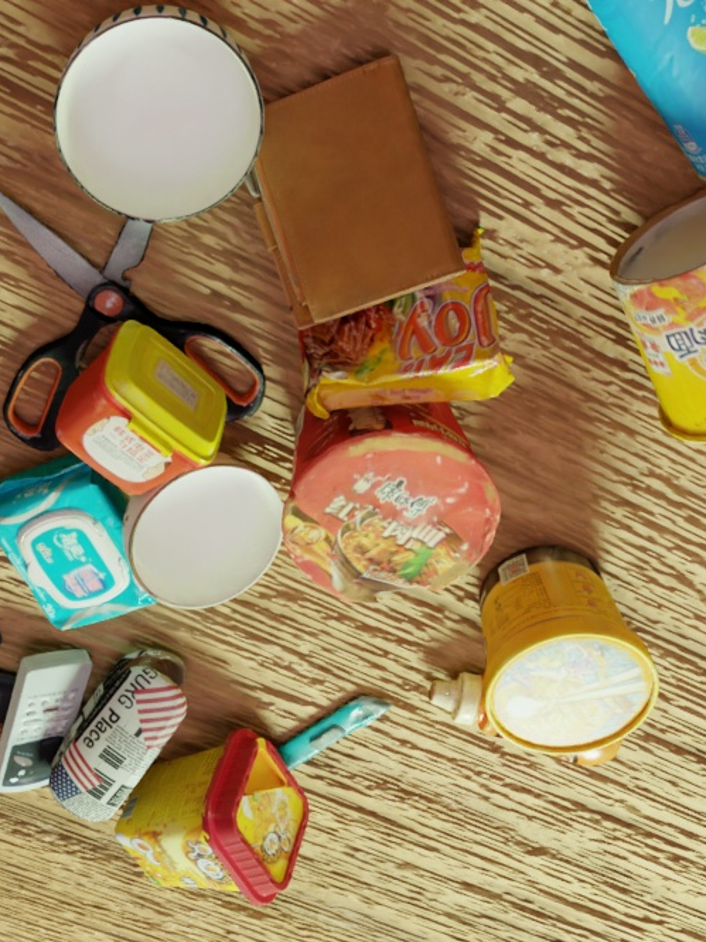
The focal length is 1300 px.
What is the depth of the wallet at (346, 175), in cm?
75.8
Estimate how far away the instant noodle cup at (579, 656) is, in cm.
94.0
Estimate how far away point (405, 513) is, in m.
0.80
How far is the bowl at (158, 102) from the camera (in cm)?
73.7
